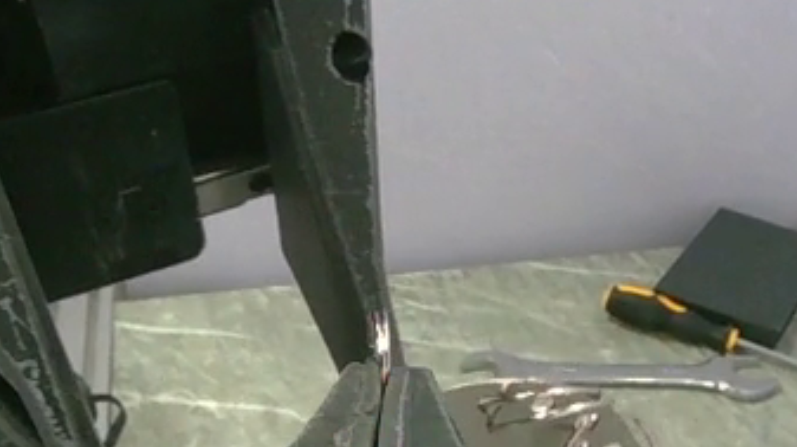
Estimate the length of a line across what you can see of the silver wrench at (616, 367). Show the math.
Physical span ≈ 22.4 cm
Edges: (468, 354), (776, 383)
Apparent span = √((776 − 468)² + (383 − 354)²) = 309 px
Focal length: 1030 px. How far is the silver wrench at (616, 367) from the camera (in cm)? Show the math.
Distance from the camera = focal length × physical span / apparent span = 1030 × 22.4 / 309 = 74.7 cm
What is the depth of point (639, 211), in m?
0.912
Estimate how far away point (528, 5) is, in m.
0.781
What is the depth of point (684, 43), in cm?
83.2
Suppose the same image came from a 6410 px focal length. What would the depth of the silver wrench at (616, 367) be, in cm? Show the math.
Distance from the camera = focal length × physical span / apparent span = 6410 × 22.4 / 309 = 464.7 cm
